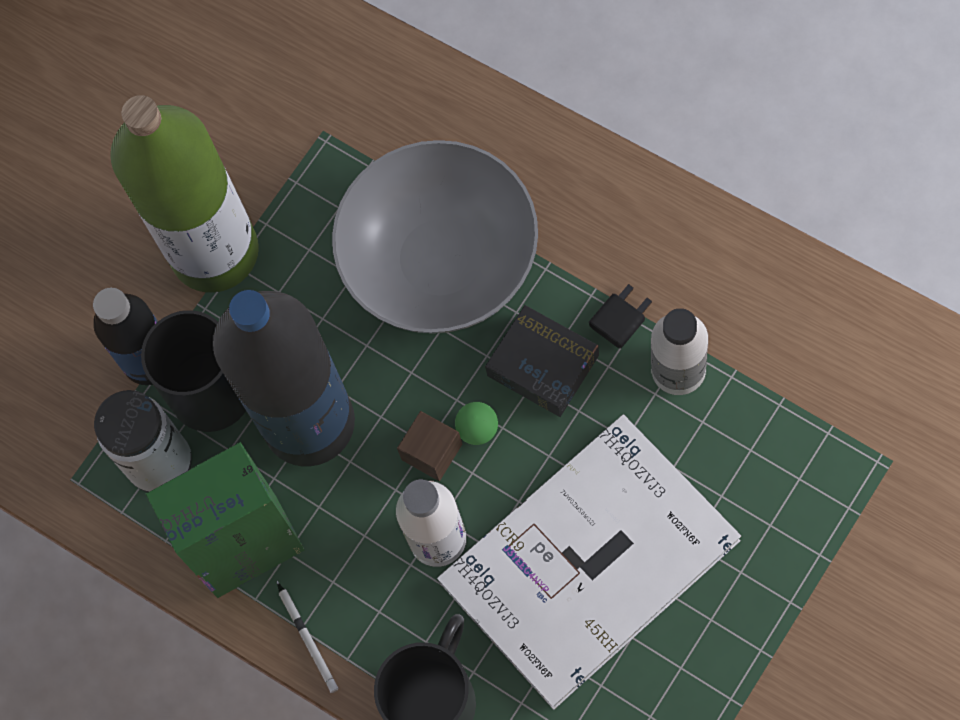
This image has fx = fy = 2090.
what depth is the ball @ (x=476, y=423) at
around 1.91 metres
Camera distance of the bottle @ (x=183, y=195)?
around 1.81 metres
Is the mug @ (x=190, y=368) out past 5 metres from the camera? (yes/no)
no
